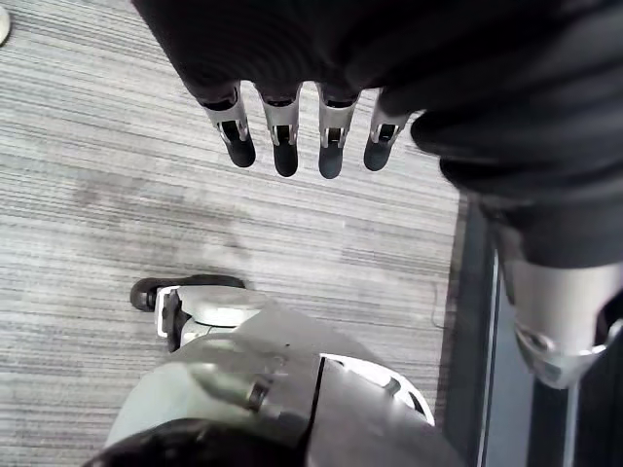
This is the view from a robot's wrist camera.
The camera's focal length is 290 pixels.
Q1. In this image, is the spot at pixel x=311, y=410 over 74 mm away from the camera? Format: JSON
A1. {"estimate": true}

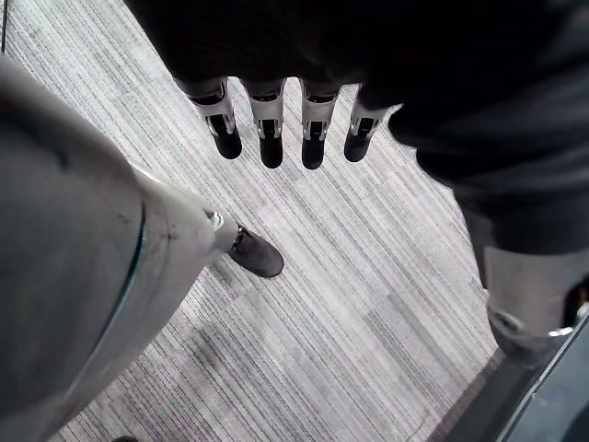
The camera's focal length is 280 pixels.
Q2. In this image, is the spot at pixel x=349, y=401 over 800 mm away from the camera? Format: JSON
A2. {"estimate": false}

